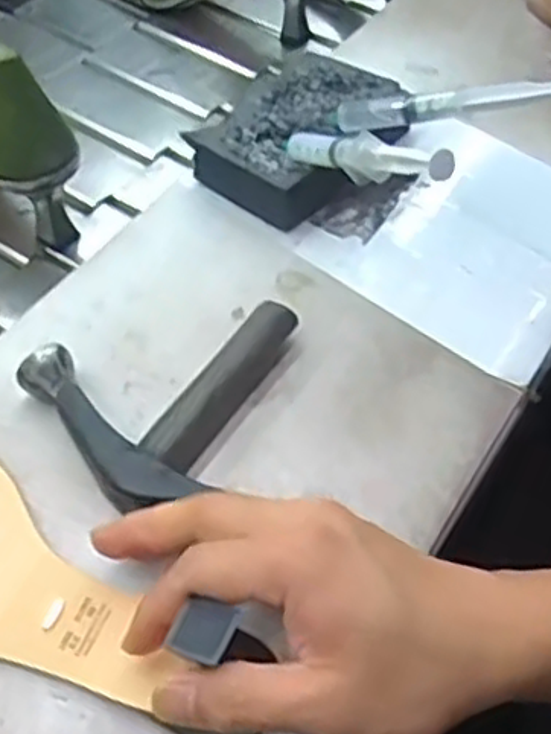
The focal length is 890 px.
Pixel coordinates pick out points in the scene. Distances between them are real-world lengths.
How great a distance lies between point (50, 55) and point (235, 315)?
365mm

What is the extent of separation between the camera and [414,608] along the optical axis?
0.32 meters

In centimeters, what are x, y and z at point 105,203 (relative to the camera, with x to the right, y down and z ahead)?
(-11.8, -11.4, 62.6)

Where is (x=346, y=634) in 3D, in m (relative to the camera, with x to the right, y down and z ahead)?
(0.025, 0.095, 0.319)

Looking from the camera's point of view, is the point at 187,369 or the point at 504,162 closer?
the point at 187,369

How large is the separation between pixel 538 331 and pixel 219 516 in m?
0.23

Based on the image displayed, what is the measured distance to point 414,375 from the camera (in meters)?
0.47

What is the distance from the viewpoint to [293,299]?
0.50 metres

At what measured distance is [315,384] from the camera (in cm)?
46.9

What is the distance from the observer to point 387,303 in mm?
501

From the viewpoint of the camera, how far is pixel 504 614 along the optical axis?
0.33 m

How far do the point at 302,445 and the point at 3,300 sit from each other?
24.3 cm

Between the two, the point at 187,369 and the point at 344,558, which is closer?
the point at 344,558

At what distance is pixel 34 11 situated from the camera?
0.78 meters

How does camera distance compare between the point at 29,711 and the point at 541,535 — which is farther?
the point at 541,535

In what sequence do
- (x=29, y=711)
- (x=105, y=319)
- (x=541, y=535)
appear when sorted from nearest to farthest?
(x=29, y=711) → (x=105, y=319) → (x=541, y=535)

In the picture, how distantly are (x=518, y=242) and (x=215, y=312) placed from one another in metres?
0.19

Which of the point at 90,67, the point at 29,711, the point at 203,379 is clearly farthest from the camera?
the point at 90,67

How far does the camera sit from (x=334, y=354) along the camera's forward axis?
482mm

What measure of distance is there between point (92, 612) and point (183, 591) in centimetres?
6.7

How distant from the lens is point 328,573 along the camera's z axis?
0.32m

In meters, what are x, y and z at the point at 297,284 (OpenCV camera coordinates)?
(0.013, -0.048, 0.509)

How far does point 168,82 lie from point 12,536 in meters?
0.45
